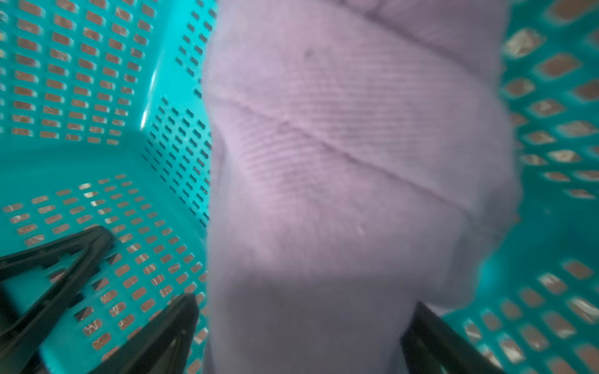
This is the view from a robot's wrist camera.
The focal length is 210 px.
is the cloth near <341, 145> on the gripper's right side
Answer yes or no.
yes
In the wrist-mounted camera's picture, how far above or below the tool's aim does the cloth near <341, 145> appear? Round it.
7 cm up
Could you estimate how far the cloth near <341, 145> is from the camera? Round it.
approximately 6 cm
